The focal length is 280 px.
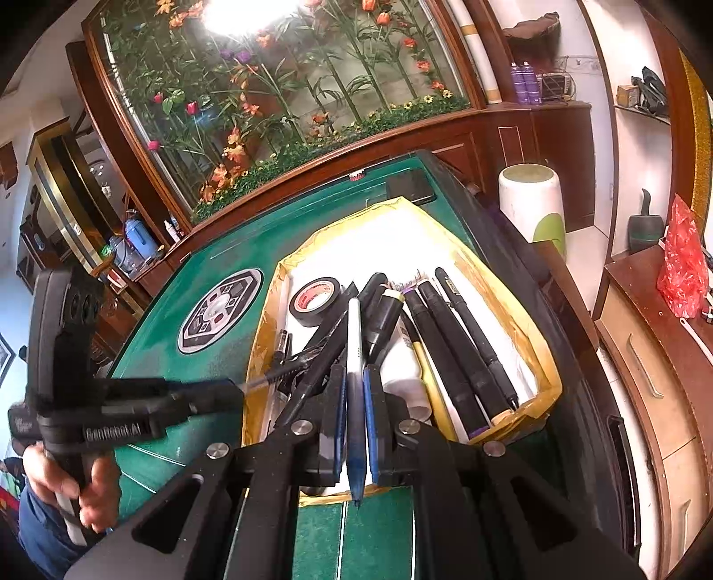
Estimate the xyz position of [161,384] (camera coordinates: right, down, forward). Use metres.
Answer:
(-0.151, 0.066, 0.168)

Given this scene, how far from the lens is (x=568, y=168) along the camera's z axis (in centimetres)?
93.7

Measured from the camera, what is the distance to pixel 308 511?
0.464 ft

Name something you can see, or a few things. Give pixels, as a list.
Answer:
- glass panel (240, 15)

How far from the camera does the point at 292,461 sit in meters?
0.063

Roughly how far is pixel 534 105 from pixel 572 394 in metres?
1.355

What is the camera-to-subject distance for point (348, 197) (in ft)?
1.762

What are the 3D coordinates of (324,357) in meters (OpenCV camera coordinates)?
(-0.020, 0.037, 0.175)

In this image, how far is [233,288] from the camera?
1.467 ft

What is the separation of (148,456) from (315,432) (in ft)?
1.068

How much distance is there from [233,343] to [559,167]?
1.495 m

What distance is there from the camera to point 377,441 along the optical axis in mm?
71

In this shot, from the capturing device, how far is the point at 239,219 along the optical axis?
143.1 centimetres

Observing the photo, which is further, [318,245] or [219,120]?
[219,120]

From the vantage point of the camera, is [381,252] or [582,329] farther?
[381,252]

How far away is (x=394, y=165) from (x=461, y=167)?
81.7 centimetres

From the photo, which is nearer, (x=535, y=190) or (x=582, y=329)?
(x=582, y=329)

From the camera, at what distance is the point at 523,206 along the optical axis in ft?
2.866
